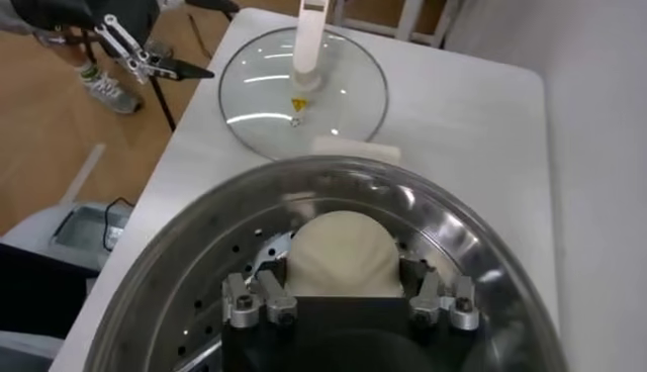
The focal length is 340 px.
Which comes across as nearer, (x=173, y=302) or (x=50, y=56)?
(x=173, y=302)

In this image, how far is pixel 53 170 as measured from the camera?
4.227ft

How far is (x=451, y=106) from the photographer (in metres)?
0.574

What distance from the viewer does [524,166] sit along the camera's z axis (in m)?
0.527

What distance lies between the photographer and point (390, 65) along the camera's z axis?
608mm

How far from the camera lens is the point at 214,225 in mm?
276

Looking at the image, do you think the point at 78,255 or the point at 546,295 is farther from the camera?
the point at 78,255

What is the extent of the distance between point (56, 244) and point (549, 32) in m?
1.301

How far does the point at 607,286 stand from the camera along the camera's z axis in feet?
1.255

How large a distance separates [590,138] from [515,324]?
37.7 cm

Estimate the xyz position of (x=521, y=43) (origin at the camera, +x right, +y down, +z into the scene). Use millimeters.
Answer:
(448, -337, 768)

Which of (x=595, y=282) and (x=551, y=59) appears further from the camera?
(x=551, y=59)

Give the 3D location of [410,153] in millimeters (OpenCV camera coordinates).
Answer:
(132, -58, 529)

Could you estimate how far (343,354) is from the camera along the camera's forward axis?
12.6cm

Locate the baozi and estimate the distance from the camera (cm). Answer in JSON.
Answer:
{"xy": [339, 248], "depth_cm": 23.0}

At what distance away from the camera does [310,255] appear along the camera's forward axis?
0.228m

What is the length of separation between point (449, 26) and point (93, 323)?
1717 mm

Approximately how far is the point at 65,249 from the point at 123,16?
825mm
